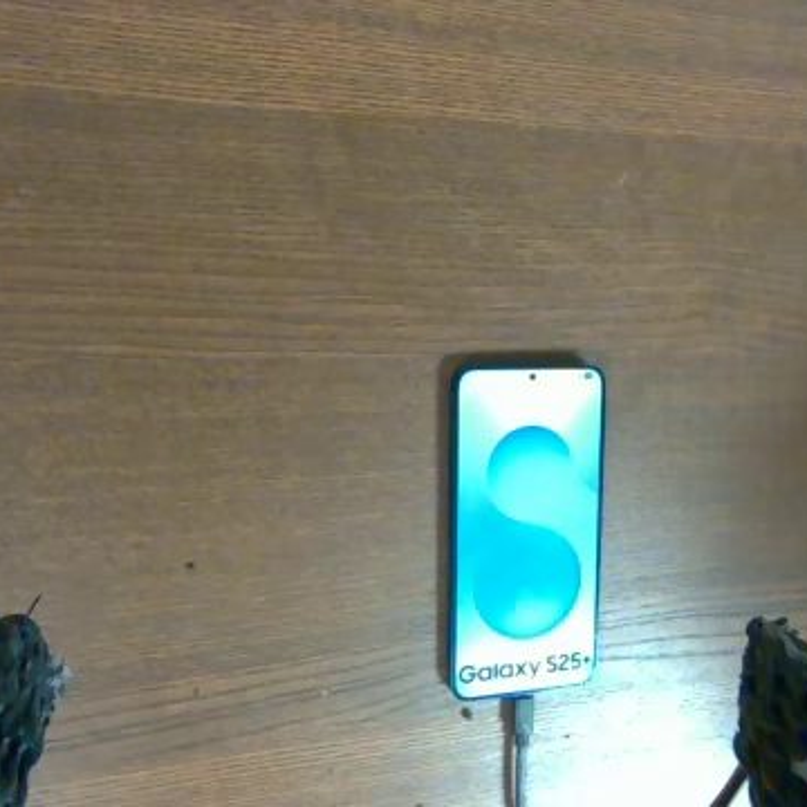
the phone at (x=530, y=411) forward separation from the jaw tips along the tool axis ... 23 centimeters
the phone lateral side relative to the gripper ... Right
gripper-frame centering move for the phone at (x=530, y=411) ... 6 centimeters right, then 8 centimeters down
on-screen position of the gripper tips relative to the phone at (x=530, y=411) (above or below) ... Below
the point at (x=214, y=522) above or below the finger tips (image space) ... Above
